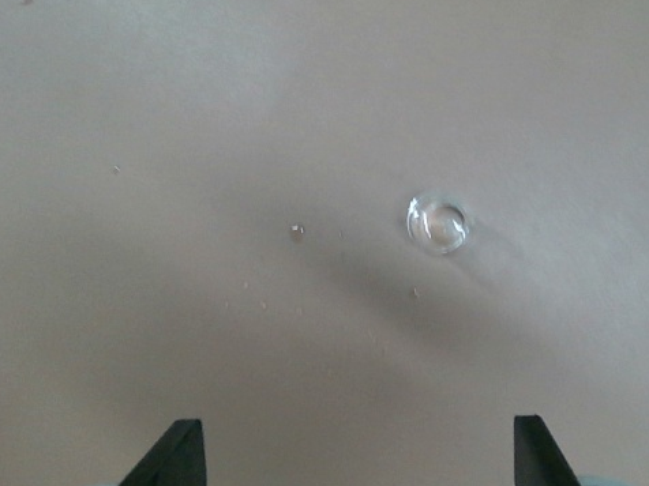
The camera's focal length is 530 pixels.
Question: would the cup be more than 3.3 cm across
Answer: Yes

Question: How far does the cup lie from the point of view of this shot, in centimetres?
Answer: Estimated at 48.7 cm.

